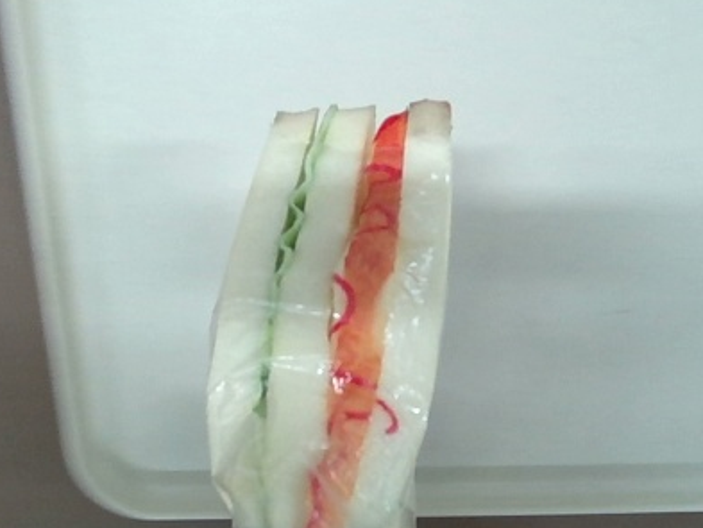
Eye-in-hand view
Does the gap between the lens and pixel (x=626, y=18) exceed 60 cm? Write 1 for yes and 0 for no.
0
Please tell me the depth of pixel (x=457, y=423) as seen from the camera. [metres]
It's roughly 0.300 m from the lens.
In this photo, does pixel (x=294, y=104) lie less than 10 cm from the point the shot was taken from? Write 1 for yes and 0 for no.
0
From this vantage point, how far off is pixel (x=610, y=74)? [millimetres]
Roughly 262 mm from the viewpoint.
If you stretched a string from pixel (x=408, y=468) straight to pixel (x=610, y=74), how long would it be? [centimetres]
Best guess: 18.6 cm.
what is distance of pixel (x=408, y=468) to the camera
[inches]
It's about 5.6 in away.
